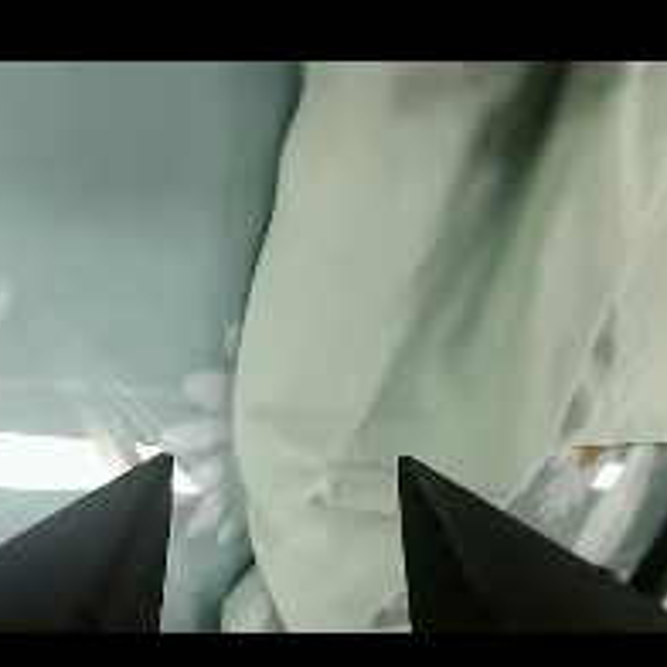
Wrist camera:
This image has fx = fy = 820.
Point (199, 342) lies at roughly 9.8 inches from the camera.
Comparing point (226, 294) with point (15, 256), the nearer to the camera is point (15, 256).
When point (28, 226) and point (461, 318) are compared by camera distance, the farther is point (461, 318).
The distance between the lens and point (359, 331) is 11.9 inches.
